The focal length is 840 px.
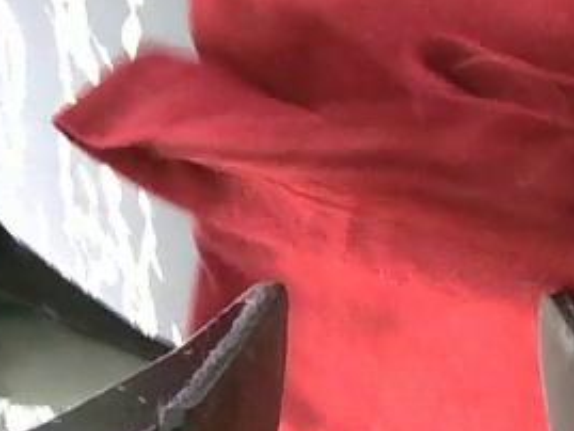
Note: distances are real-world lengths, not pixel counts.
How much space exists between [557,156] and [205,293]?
138 mm

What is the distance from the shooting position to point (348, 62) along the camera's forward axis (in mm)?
171

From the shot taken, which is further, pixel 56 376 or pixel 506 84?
pixel 56 376

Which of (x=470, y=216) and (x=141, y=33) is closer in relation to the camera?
(x=470, y=216)

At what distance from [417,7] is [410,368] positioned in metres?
0.081

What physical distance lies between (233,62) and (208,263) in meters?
0.070

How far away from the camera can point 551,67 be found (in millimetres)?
136

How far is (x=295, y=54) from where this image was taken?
181 millimetres

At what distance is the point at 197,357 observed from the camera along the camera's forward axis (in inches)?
4.35

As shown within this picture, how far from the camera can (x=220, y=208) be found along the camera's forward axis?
0.689 feet

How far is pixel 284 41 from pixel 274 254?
2.31 inches

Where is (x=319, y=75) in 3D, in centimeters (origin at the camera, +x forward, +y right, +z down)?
(17.9, 0.7, -3.0)

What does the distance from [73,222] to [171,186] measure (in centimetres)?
15.7

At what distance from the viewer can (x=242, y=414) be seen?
115 mm

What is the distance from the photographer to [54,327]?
0.710ft

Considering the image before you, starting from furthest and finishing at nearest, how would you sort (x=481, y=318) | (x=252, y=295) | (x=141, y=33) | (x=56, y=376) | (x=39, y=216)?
(x=39, y=216) → (x=141, y=33) → (x=56, y=376) → (x=481, y=318) → (x=252, y=295)

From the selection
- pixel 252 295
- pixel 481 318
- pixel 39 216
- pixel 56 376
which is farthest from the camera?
pixel 39 216

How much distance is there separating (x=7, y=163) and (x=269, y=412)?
0.293m

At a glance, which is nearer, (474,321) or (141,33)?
(474,321)

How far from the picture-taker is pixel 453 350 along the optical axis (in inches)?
6.88

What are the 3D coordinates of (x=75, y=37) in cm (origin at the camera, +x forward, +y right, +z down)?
(30.0, -7.2, -6.2)

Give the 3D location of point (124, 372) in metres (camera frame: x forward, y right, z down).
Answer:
(0.232, -0.042, 0.041)

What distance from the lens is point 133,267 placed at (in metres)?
0.327
